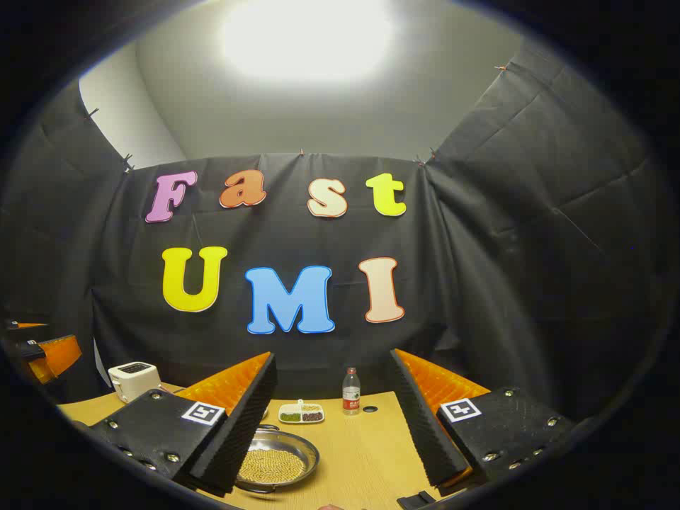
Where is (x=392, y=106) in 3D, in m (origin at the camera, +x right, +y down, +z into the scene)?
(0.562, -1.721, 1.820)

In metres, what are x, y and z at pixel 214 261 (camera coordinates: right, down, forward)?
(-0.527, 0.026, 0.854)

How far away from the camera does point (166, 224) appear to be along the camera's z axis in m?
0.85

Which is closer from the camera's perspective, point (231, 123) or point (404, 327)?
point (404, 327)

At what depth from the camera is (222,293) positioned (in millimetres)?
825

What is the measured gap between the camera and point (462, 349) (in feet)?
2.49

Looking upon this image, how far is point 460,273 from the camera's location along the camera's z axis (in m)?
0.86

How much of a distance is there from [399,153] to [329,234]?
2136mm

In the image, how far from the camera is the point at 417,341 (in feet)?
2.88

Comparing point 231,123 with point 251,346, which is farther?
point 231,123

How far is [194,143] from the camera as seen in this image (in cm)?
212.9

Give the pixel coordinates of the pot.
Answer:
(274, 464)

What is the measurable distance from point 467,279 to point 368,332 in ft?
1.55

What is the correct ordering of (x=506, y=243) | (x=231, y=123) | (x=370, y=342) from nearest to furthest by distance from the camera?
(x=506, y=243) < (x=370, y=342) < (x=231, y=123)

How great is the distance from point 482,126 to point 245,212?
1214 millimetres

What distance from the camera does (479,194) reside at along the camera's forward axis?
32.97 inches

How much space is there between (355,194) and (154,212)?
3.406ft

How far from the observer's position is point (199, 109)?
5.519 feet
